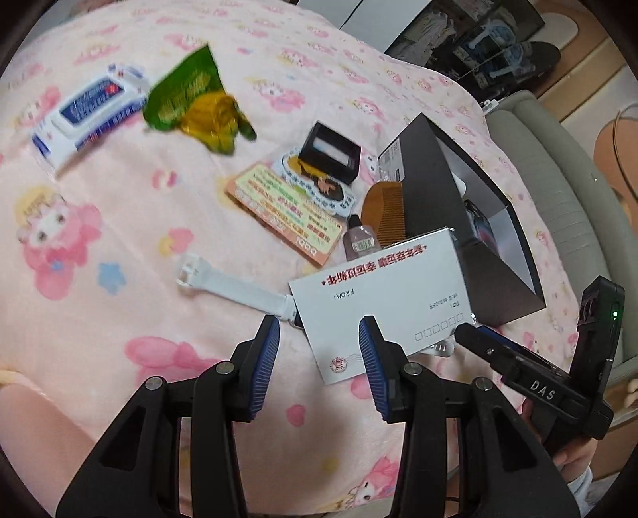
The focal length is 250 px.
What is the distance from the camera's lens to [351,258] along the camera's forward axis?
0.756 ft

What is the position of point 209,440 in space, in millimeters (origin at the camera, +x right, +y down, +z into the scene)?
(-27, 46, 46)

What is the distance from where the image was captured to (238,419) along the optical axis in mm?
63

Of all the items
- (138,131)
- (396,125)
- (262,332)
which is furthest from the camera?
(396,125)

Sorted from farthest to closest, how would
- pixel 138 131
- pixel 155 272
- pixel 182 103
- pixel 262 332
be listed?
pixel 182 103
pixel 138 131
pixel 155 272
pixel 262 332

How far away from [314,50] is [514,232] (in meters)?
0.630

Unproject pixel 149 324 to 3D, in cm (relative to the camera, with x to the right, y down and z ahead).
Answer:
(-10.3, 4.0, 12.1)

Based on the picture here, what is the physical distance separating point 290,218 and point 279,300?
0.243 ft

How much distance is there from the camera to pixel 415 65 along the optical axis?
818 mm

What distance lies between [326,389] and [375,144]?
34.9 centimetres

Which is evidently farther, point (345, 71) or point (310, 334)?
point (345, 71)

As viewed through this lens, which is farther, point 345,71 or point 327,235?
point 345,71

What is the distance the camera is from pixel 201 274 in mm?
154

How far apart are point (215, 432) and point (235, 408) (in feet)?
0.044

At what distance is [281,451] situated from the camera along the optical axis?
0.131 meters

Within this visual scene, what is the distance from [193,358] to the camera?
130 millimetres

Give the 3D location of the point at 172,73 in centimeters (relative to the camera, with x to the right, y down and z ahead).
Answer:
(-14.1, -18.2, 15.5)

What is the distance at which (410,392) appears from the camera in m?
0.067

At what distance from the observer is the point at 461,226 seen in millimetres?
184

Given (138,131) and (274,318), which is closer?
(274,318)

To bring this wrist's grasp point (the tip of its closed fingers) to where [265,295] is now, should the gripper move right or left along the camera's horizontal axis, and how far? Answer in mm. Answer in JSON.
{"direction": "left", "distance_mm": 37}

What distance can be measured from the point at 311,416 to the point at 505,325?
0.406m

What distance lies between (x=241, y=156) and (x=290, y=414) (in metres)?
0.230

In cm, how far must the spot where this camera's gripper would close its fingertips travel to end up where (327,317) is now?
5.4

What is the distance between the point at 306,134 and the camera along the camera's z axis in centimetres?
27.6

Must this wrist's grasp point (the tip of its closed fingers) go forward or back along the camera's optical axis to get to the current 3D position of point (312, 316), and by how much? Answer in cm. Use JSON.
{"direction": "forward", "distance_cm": 5.2}

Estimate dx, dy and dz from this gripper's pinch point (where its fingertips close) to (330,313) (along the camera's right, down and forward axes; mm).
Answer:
(10, 6, 53)
